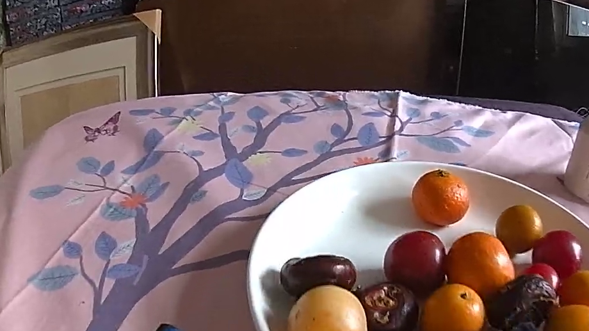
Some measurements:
For someone opposite the camera, to bring the pale round fruit at (327,326) closer to the tangerine at (441,198), should I say move it to your right or left?
=> Left
Which is nearer to bumping into the bottom border of the picture: the tangerine at (441,198) or the pale round fruit at (327,326)?
=> The pale round fruit
A vertical line sweeps across the photo from right to left. Which does it reach last, the tangerine at (441,198) or the pale round fruit at (327,326)?
=> The pale round fruit
Advising a photographer using on-camera flash on two matching objects: which risks being underexposed, the tangerine at (441,198) or the pale round fruit at (327,326)?
=> The tangerine
